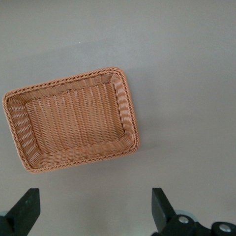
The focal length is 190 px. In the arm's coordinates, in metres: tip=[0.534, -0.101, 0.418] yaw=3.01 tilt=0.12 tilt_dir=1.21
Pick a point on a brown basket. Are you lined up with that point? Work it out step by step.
Brown basket: pixel (130, 113)
Spot straight below the gripper: (108, 112)
Error right in the picture ≈ 0.061 m
Error up in the picture ≈ 0.006 m
Picture right, in the arm's axes = (cos(yaw), sin(yaw)) = (cos(3.01), sin(3.01)) = (-0.991, 0.131)
Picture up, in the arm's axes = (-sin(yaw), cos(yaw)) = (-0.131, -0.991)
Move = error right × picture right + error up × picture up = 0.061 × (-0.991, 0.131) + 0.006 × (-0.131, -0.991) = (-0.061, 0.002) m
New position = tip + move = (0.534, -0.101) + (-0.061, 0.002) = (0.473, -0.099) m
Distance to move = √((-0.061)² + 0.002²) = 0.061 m
Lined up (within 0.02 m)? 0.061 ≥ 0.02, so no
